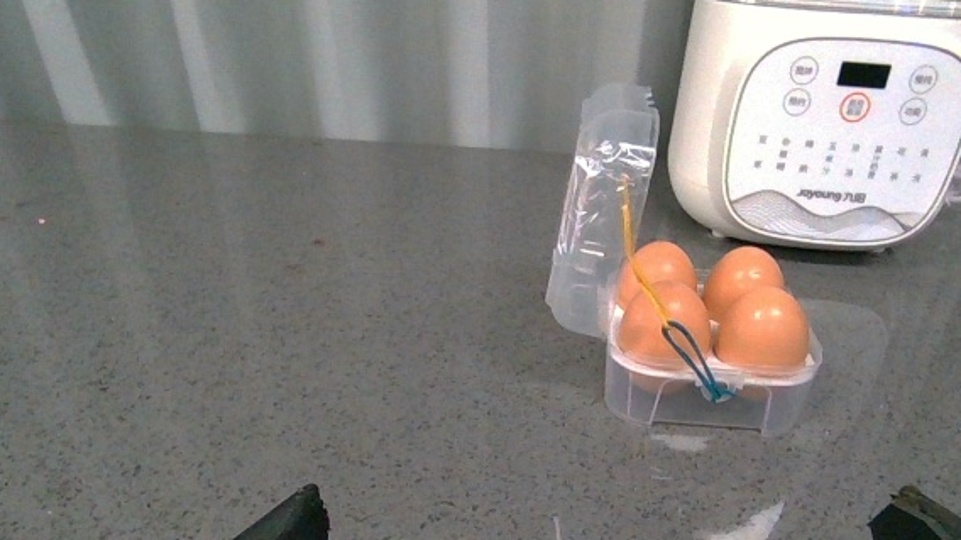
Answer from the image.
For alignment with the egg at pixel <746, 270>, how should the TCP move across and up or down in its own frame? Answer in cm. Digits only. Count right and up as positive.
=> [9.5, -5.7]
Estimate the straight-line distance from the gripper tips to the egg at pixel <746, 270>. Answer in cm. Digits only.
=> 26.5
